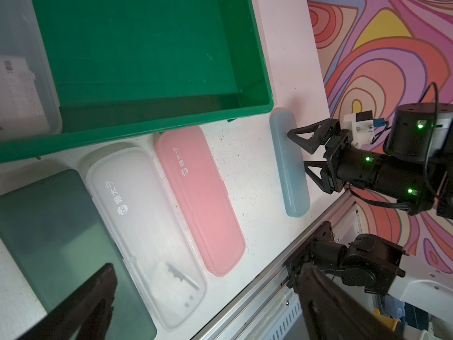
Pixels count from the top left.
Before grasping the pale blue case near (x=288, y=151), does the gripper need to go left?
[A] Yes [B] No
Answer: [B] No
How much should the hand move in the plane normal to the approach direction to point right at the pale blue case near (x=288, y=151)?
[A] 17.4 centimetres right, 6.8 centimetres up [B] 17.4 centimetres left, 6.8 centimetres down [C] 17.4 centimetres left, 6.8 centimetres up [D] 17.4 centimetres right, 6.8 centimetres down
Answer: [D] 17.4 centimetres right, 6.8 centimetres down
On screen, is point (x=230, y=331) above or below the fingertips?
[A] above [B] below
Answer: [B] below
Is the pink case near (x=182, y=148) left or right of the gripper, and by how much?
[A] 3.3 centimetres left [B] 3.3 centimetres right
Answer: [A] 3.3 centimetres left
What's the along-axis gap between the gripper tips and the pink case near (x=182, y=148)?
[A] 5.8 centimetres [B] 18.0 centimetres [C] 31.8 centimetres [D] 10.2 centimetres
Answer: [B] 18.0 centimetres
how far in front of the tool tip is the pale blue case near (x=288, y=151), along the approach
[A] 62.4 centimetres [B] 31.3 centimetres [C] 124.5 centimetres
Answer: [B] 31.3 centimetres
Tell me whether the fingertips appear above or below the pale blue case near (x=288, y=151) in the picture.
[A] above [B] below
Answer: [B] below
